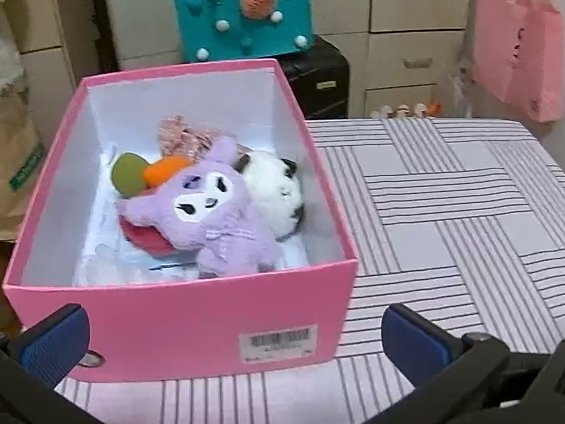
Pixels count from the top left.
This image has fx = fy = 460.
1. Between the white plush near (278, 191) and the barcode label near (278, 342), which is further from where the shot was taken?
the white plush
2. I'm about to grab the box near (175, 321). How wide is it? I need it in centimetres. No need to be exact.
20 cm
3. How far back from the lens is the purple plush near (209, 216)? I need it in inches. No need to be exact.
13 in
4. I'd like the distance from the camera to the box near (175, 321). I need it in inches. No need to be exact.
10 in
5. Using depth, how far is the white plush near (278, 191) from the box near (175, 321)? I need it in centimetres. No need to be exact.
15 cm
